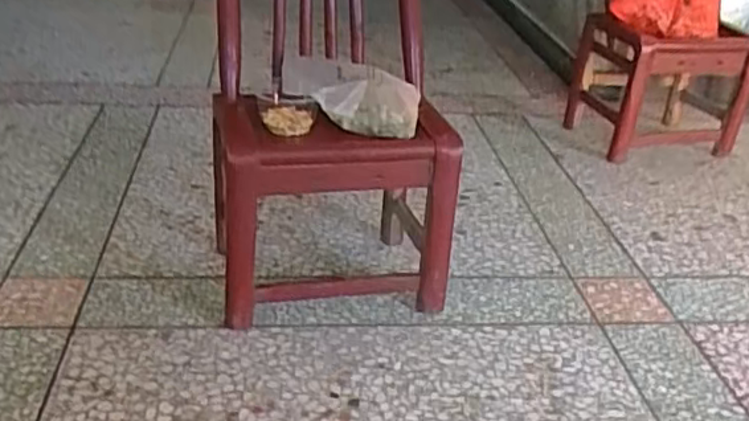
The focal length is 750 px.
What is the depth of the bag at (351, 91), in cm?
123.0
